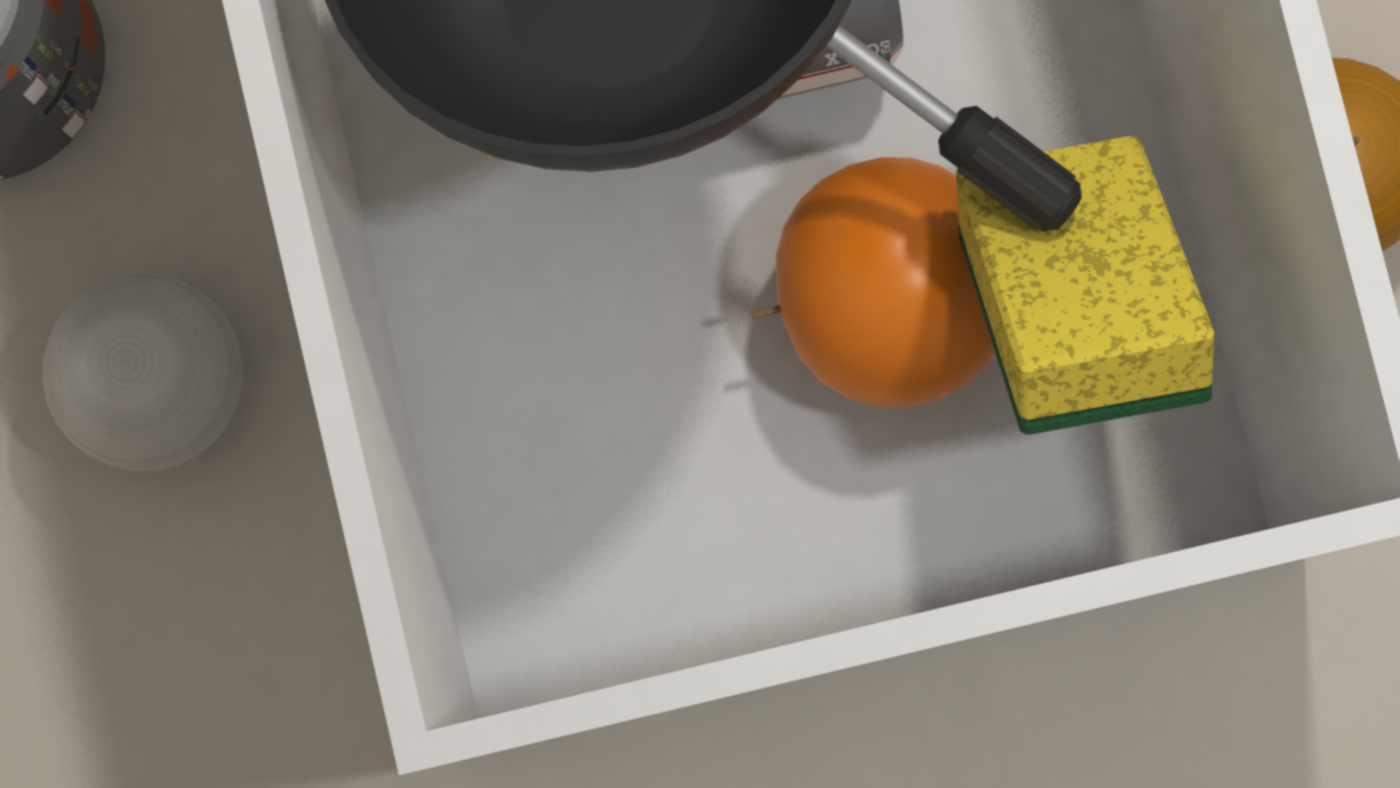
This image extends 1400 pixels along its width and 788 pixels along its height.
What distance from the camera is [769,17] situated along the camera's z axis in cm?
95.8

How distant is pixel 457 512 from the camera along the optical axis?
3.635ft

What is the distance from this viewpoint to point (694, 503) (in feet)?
3.635

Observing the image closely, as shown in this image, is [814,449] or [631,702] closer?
[631,702]

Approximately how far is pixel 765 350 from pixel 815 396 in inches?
0.93

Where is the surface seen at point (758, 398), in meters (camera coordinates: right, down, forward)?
(0.020, 0.002, 1.112)

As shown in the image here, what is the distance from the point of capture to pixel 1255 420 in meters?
1.085

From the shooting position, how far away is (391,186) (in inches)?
44.04

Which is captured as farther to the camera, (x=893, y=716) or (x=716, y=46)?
(x=893, y=716)

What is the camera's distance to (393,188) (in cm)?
111.9

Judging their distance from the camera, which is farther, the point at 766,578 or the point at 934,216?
the point at 766,578

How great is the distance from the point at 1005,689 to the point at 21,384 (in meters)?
0.357

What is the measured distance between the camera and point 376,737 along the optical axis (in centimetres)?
110.4

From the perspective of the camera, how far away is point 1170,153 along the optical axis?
1120mm

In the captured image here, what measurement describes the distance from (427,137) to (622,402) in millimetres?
115

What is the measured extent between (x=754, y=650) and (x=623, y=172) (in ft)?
0.565

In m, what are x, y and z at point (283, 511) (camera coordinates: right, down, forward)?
(-0.144, 0.041, 1.111)
